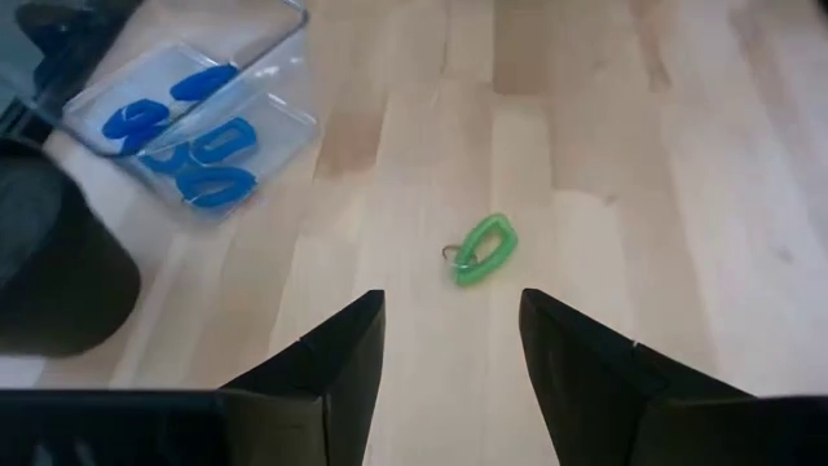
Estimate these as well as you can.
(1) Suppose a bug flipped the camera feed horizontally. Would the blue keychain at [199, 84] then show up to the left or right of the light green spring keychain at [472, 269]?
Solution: right
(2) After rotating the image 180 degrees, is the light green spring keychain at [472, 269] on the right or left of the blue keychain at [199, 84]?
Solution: left
